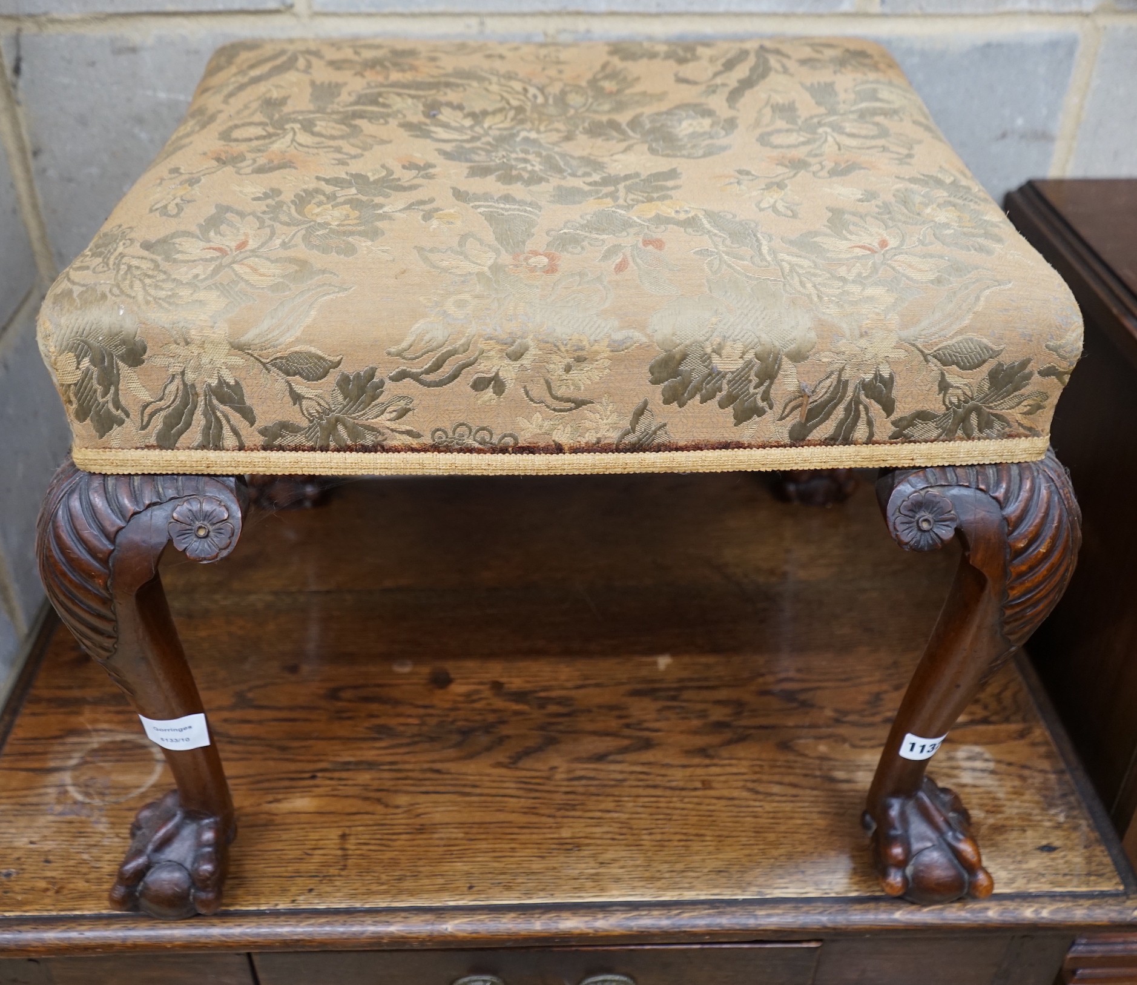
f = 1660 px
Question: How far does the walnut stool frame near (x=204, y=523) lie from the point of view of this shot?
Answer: 0.851 m.

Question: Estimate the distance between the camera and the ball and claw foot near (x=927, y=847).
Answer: 0.987 m.

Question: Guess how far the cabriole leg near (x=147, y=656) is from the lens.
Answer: 0.899 m.

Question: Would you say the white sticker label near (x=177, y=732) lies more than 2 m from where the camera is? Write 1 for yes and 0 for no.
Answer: 0

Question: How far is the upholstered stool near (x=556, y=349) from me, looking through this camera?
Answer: 0.827 m.

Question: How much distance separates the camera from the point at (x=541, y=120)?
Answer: 1.008 m.

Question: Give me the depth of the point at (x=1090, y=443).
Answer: 1.117 m.

